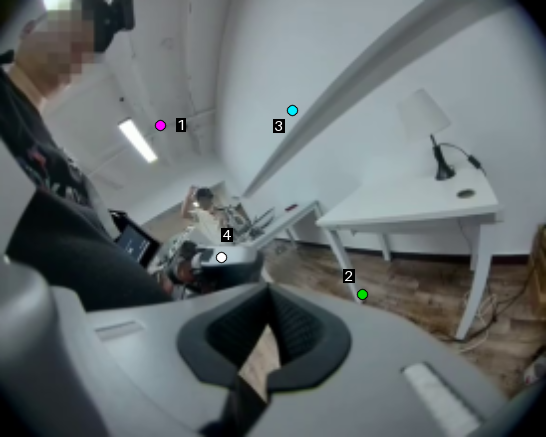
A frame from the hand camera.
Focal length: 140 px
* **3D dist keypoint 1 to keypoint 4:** 300.2 centimetres
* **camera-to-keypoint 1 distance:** 179.9 centimetres
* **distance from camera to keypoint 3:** 99.4 centimetres
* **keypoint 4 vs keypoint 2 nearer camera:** keypoint 4
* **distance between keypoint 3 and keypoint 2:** 158.4 centimetres
